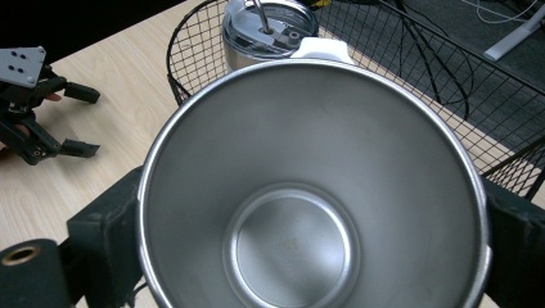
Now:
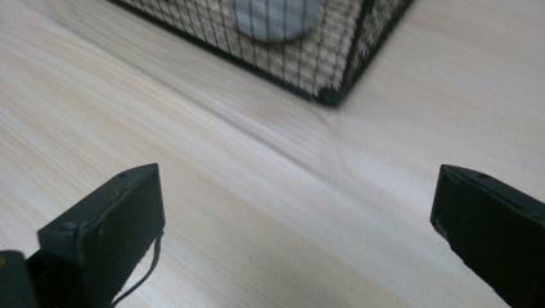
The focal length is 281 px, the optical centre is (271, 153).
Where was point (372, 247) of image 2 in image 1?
out of view
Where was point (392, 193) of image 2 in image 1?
out of view
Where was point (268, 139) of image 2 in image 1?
out of view
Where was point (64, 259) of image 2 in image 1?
on the gripper
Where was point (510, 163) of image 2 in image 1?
out of view
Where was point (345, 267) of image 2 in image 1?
out of view
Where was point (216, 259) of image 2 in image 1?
out of view
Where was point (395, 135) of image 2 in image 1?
out of view
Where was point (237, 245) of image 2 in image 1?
out of view
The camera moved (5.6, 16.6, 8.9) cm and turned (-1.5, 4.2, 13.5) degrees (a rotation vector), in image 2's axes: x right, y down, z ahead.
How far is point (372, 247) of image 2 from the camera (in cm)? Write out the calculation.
In image 1: out of view, so can't triangulate
Estimated depth ≈ 17.0 cm
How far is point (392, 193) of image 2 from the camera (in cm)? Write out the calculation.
In image 1: out of view, so can't triangulate
Estimated depth ≈ 18.5 cm
